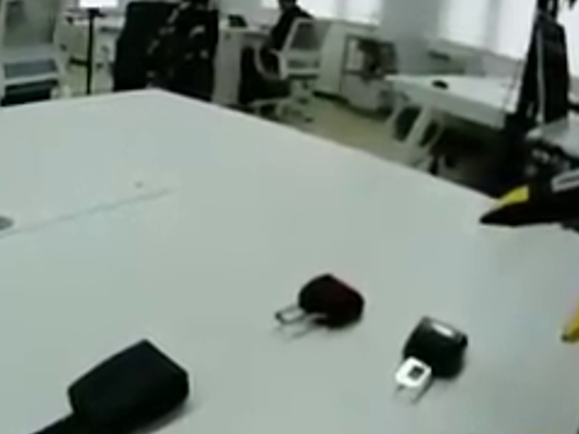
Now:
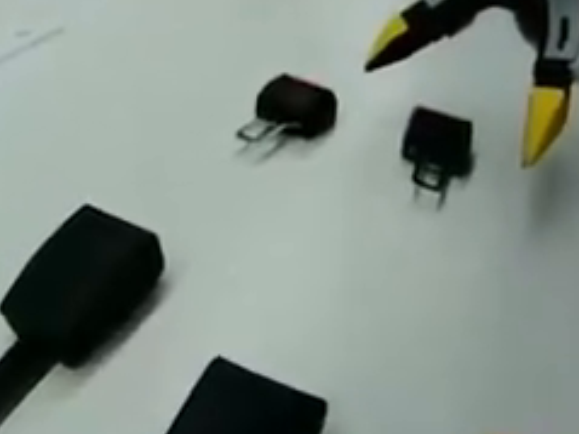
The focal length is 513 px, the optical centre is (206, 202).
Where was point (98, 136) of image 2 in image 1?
[173, 291]
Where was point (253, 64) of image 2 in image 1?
[307, 258]
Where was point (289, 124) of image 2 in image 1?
[319, 315]
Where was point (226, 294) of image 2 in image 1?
[226, 426]
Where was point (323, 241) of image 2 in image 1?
[310, 407]
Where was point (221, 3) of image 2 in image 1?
[308, 195]
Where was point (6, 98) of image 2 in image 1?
[111, 239]
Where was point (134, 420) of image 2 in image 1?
out of view
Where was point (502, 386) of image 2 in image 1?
out of view
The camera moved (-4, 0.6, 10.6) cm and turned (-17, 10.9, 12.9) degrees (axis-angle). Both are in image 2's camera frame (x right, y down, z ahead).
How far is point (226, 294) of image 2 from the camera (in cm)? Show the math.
In image 1: (226, 426)
Lens distortion: too large to triangulate
Estimated depth ≈ 25.6 cm
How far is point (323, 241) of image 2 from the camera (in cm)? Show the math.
In image 1: (310, 407)
Lens distortion: too large to triangulate
Estimated depth ≈ 28.3 cm
